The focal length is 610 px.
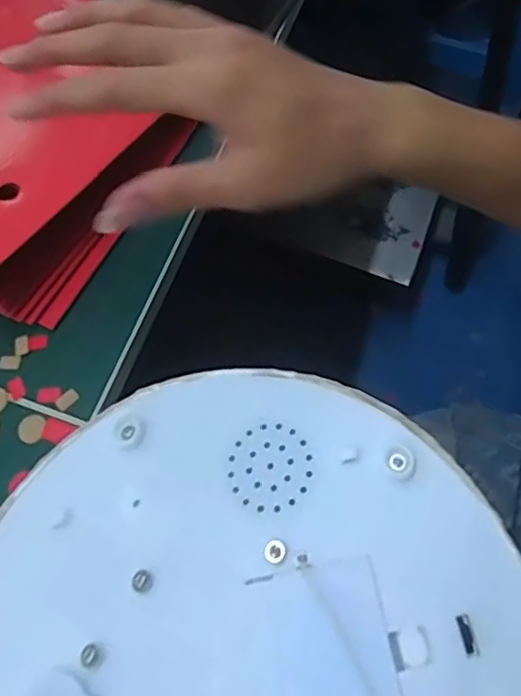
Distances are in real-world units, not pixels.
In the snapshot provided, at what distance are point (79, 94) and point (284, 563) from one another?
7.53 inches

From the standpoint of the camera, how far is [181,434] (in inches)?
10.61

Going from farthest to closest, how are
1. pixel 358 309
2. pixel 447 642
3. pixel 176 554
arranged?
pixel 358 309 > pixel 176 554 > pixel 447 642

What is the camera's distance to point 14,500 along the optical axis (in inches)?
10.68

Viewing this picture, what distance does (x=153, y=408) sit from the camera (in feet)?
0.905

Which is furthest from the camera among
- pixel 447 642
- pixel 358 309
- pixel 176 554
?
pixel 358 309

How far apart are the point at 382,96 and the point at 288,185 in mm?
60

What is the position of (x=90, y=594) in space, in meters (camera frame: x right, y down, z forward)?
(-0.062, 0.084, 0.251)

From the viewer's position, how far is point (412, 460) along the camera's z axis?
0.809 feet

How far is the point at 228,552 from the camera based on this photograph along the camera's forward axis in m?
0.249

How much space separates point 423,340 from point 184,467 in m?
0.936

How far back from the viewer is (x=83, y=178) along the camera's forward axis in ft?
1.087

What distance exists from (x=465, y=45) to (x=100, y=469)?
3.918 feet

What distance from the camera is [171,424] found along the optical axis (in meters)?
0.272

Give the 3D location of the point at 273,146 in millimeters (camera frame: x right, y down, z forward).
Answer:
(5, -81, 233)

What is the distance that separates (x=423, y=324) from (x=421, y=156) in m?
0.905

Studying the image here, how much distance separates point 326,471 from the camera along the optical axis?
0.831 feet

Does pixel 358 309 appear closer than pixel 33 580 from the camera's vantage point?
No

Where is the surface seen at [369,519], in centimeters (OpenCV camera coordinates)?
(4.0, 5.8, 24.3)

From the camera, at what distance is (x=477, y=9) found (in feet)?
3.516

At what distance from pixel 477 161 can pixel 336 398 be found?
123 millimetres

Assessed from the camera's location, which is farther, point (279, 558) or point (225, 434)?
point (225, 434)

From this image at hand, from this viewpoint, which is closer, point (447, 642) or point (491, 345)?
point (447, 642)
